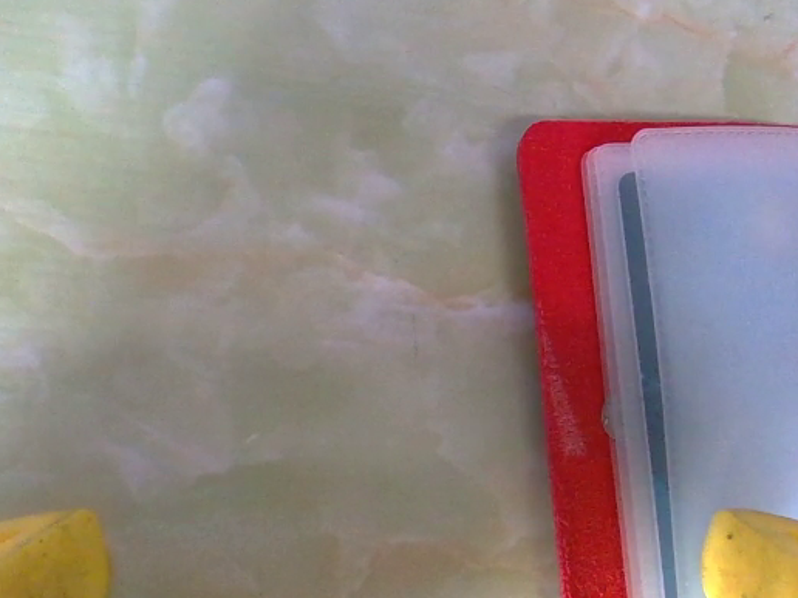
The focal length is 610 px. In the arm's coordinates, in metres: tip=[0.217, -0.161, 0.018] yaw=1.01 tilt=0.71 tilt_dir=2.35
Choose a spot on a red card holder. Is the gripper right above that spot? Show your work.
Red card holder: at (560, 405)
Going straight down, the gripper lands at: (390, 497)
Gap right in the picture ≈ 0.028 m
Gap up in the picture ≈ 0.015 m
Picture right, in the arm's axes = (cos(yaw), sin(yaw)) = (cos(1.01), sin(1.01)) = (0.532, 0.847)
Picture up, in the arm's axes = (-sin(yaw), cos(yaw)) = (-0.847, 0.532)
Move = gap right × picture right + gap up × picture up = 0.028 × (0.532, 0.847) + 0.015 × (-0.847, 0.532) = (0.002, 0.032) m
New position = tip + move = (0.217, -0.161) + (0.002, 0.032) = (0.219, -0.129) m
Distance to move = √(0.002² + 0.032²) = 0.032 m
Lined up (within 0.02 m)? 0.032 ≥ 0.02, so no
